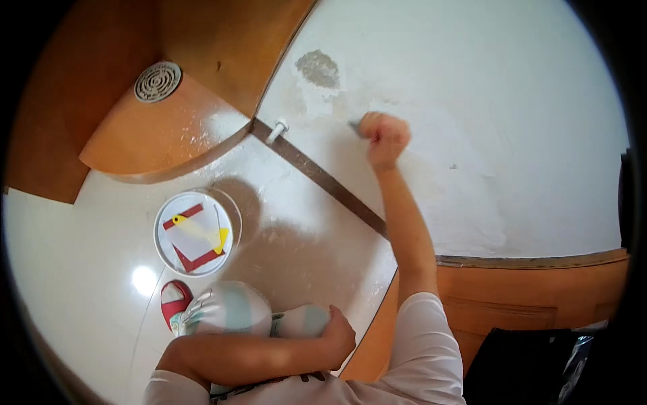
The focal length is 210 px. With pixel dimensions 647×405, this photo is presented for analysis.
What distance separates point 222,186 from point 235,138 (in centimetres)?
14.8

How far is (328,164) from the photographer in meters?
0.55

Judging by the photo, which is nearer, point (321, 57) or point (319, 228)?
point (321, 57)

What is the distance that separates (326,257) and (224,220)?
0.40 meters

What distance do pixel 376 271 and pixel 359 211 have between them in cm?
27.3

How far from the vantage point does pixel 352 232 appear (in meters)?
0.76

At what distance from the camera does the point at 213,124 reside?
0.45m

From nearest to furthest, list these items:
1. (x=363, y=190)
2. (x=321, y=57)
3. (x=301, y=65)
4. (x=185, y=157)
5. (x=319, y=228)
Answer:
(x=321, y=57), (x=301, y=65), (x=185, y=157), (x=363, y=190), (x=319, y=228)

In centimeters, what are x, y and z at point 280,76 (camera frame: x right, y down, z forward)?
(-7.6, -24.4, 34.5)

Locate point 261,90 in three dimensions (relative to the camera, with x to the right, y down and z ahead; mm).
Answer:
(-123, -235, 380)

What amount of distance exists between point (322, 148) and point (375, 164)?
24.7cm

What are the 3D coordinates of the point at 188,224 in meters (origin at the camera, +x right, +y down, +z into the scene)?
(-0.263, 0.045, 0.353)

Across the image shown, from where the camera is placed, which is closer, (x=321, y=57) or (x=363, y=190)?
(x=321, y=57)

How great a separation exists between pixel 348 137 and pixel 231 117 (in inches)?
12.01

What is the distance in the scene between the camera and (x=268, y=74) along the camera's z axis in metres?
0.33

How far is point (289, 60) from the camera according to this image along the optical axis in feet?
0.99

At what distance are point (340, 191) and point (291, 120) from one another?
28.6 cm

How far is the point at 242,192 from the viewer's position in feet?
1.88

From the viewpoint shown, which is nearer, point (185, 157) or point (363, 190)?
point (185, 157)

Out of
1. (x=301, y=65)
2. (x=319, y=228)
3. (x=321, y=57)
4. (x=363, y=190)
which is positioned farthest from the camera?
(x=319, y=228)

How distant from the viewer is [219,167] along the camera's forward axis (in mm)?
550

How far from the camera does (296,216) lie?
0.65 m

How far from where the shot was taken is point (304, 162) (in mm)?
603
